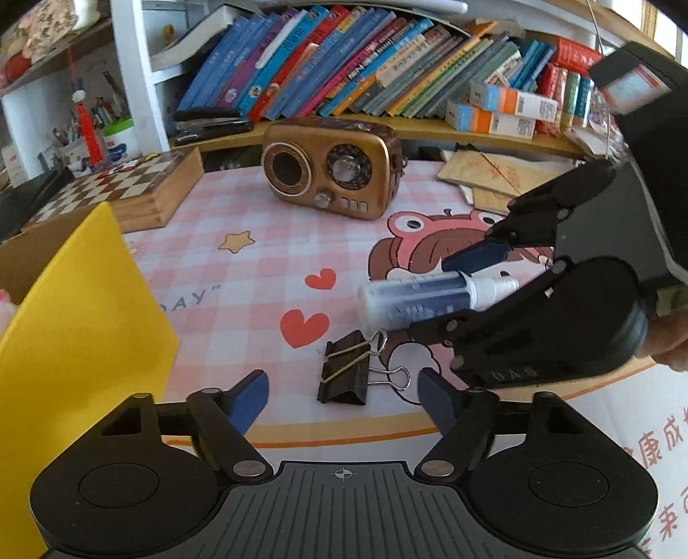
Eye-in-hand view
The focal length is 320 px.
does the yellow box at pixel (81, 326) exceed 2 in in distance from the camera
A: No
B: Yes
B

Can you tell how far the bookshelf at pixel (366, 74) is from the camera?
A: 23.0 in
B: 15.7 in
B

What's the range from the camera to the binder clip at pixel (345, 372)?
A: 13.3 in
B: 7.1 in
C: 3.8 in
B

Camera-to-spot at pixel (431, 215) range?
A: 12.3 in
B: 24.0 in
A

